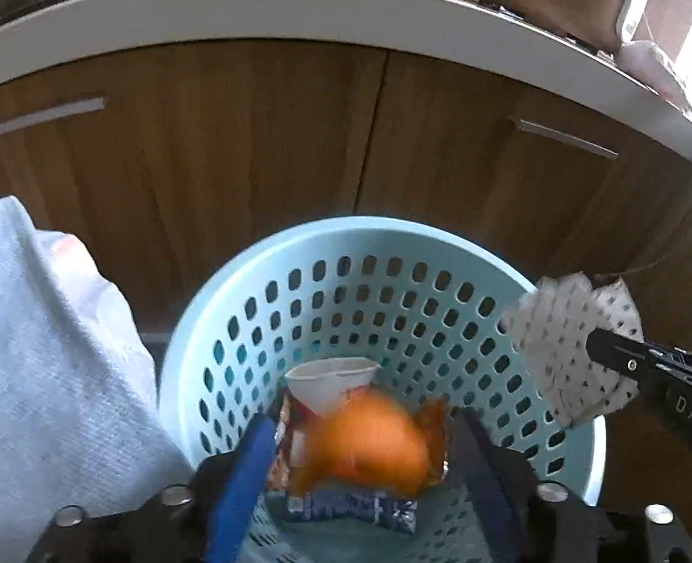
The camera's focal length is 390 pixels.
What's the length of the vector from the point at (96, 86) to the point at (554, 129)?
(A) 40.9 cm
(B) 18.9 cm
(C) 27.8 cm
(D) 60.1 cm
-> A
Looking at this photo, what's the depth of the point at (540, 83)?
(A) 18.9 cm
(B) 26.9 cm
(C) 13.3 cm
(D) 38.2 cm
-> B
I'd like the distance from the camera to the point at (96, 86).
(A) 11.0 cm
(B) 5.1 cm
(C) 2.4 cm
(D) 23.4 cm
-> D
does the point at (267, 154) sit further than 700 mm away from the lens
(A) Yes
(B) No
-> B
